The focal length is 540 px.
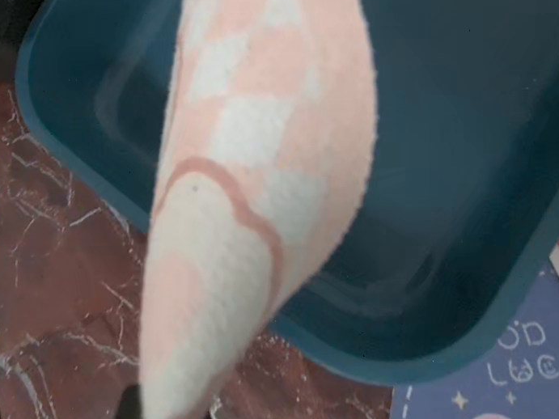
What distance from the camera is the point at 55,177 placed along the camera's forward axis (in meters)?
0.326

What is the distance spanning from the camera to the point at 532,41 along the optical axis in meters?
0.299

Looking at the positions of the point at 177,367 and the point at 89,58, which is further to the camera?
the point at 89,58

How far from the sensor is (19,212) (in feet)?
1.067

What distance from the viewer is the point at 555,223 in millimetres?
222

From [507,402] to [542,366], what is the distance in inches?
0.83

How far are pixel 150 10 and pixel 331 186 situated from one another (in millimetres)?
280

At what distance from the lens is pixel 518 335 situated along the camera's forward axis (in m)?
0.285

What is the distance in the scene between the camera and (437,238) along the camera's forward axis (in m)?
0.292

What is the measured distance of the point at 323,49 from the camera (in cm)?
8.1

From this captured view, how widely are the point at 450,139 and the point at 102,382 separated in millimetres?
217

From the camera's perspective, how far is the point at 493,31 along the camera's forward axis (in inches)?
11.88

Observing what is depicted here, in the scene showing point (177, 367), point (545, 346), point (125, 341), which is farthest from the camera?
point (125, 341)

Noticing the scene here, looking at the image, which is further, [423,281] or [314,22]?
[423,281]

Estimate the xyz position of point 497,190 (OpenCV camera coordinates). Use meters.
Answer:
(0.098, -0.012, 0.288)

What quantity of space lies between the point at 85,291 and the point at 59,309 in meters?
0.019

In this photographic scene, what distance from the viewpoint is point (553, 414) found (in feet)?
0.919

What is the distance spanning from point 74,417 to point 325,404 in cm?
13.4

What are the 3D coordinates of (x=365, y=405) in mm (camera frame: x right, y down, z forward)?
(35, 82, 290)

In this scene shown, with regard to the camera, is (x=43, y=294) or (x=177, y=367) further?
(x=43, y=294)

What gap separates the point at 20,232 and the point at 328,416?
19.8 centimetres

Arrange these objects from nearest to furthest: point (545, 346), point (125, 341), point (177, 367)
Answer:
1. point (177, 367)
2. point (545, 346)
3. point (125, 341)

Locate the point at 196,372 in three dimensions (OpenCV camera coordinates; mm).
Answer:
(-12, 21, 80)
